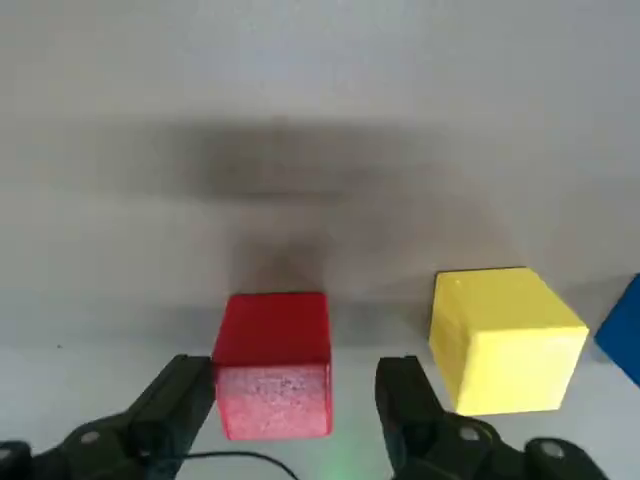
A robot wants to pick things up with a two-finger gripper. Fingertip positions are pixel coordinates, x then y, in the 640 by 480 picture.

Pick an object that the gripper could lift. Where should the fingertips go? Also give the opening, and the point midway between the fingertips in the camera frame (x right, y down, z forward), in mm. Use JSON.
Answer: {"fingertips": [[413, 374], [570, 273]], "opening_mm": 89, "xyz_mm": [80, 40, 187]}

